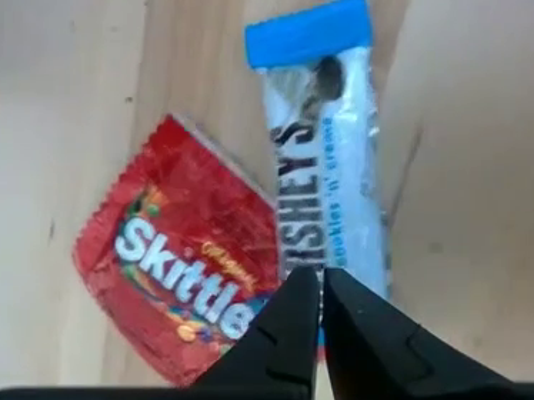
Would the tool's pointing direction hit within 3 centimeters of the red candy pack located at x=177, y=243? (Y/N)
N
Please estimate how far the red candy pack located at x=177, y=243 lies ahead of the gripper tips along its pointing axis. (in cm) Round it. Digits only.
3
